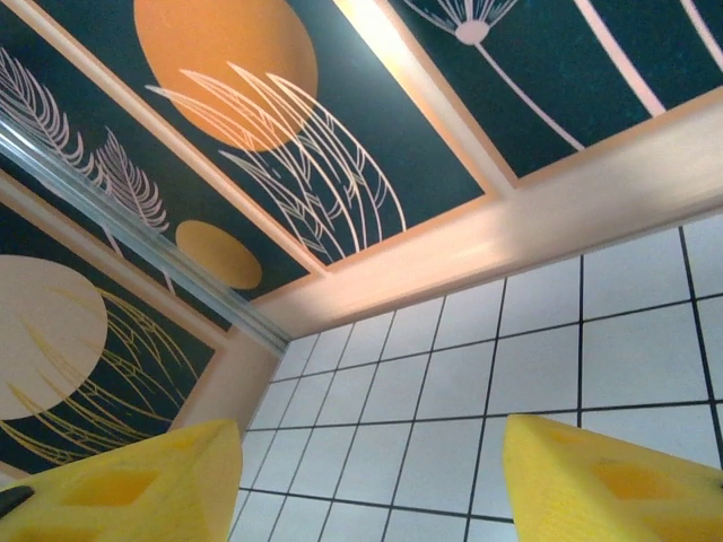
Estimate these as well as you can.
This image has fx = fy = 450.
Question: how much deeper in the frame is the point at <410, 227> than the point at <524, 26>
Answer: 225 millimeters

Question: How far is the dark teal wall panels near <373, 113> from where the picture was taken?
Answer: 507 millimeters

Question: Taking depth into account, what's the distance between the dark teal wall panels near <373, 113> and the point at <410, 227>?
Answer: 173 millimeters

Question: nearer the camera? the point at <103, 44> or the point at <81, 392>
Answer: the point at <103, 44>

